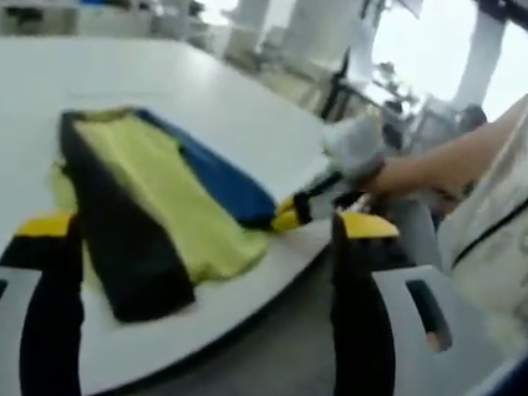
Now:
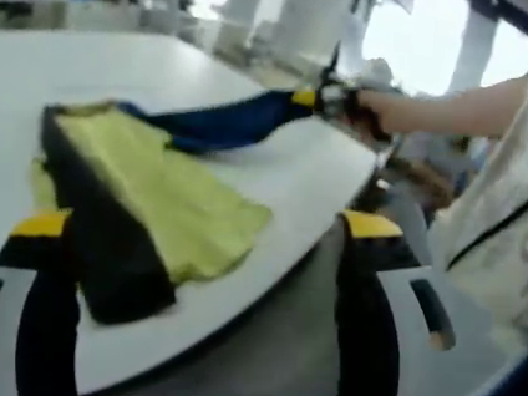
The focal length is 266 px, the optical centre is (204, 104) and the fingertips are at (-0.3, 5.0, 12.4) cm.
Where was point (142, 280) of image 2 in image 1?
[158, 280]
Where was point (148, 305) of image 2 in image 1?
[167, 304]
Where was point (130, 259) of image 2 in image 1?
[144, 259]
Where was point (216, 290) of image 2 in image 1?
[233, 289]
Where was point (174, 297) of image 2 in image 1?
[193, 295]
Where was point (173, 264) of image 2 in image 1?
[193, 264]
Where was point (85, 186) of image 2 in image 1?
[105, 190]
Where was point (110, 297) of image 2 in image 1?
[129, 296]
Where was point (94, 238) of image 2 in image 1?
[109, 239]
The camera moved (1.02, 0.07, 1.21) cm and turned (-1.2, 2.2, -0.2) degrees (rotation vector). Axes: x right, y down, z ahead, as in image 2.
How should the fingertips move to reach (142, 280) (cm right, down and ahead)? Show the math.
Same point in image 1: (158, 280)
Lens distortion: too large to triangulate
Estimated depth ≈ 21.0 cm
Right of the camera ≈ -6.0 cm
Down from the camera ≈ 17.0 cm
From the fingertips = (right, down, depth) − fingertips = (-6.0, 17.0, 21.0) − (-0.3, 5.0, 12.4) = (-5.7, 12.0, 8.6) cm
Between the fingers? no
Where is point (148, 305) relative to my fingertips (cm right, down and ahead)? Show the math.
Same point in image 1: (167, 304)
Lens distortion: too large to triangulate
Estimated depth ≈ 19.9 cm
Right of the camera ≈ -5.5 cm
Down from the camera ≈ 19.6 cm
From the fingertips = (right, down, depth) − fingertips = (-5.5, 19.6, 19.9) − (-0.3, 5.0, 12.4) = (-5.2, 14.6, 7.5) cm
Between the fingers? no
